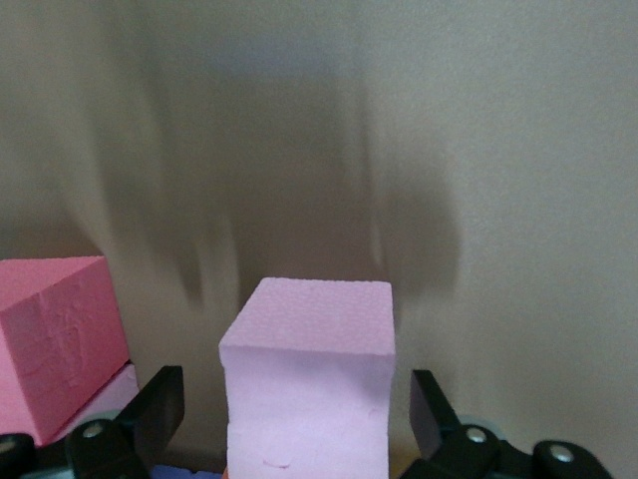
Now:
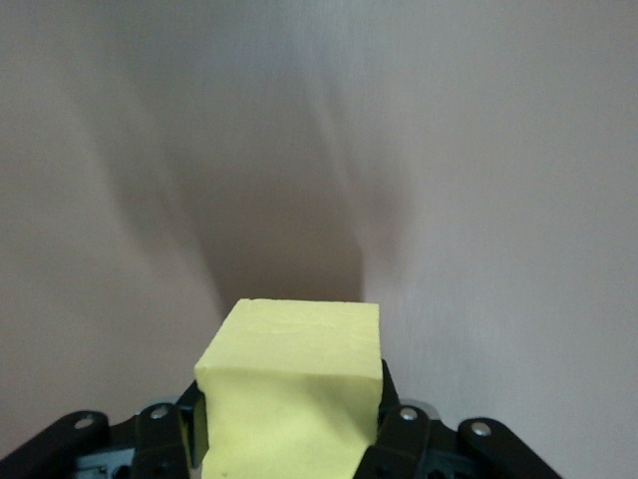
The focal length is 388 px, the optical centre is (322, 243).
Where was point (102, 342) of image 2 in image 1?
out of view
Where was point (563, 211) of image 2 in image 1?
out of view
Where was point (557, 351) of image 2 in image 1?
out of view
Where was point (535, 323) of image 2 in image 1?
out of view
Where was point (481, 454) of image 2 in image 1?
on the gripper
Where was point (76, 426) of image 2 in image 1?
on the gripper
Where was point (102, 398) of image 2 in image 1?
[524, 91]
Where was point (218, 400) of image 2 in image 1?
moved
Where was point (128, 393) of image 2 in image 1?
[573, 88]
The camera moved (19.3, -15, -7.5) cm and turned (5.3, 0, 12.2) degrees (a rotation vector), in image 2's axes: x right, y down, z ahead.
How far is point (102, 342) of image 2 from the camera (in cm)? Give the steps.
Same point in image 1: out of view, so can't triangulate
Depth by eye ≈ 21.6 cm
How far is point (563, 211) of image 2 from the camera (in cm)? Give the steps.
Same point in image 1: out of view, so can't triangulate
Depth by eye ≈ 18.0 cm
